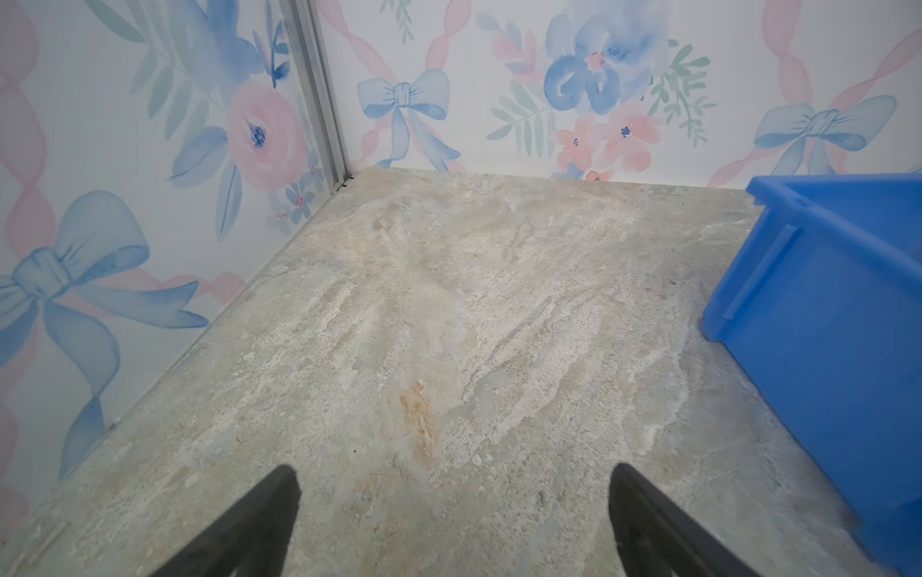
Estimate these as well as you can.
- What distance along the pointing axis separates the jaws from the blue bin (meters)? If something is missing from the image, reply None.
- Approx. 0.094 m
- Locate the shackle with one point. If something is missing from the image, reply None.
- None
